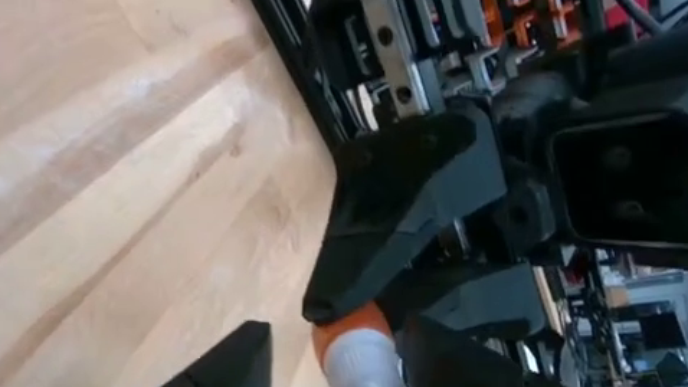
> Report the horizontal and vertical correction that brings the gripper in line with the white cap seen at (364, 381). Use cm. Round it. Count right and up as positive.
+1, -1
